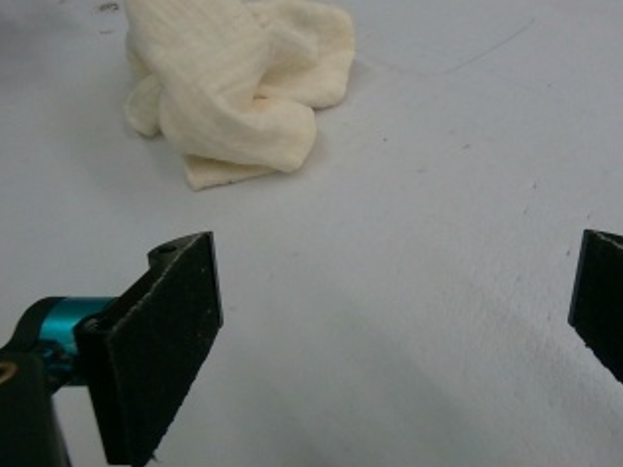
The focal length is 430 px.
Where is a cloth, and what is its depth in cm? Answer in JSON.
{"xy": [240, 64], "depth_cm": 20.3}
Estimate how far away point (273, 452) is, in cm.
13.4
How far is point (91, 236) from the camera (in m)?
0.20
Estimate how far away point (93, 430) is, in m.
0.14
